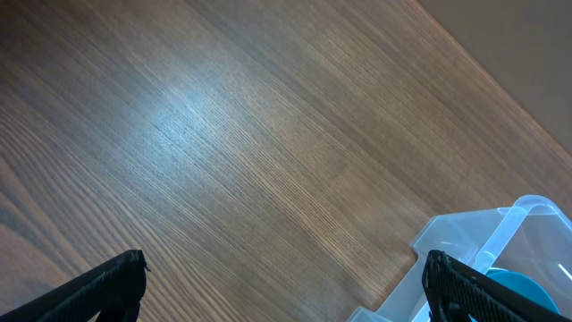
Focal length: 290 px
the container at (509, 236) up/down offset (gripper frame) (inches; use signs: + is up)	-4.0
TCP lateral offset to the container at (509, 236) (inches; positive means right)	7.9
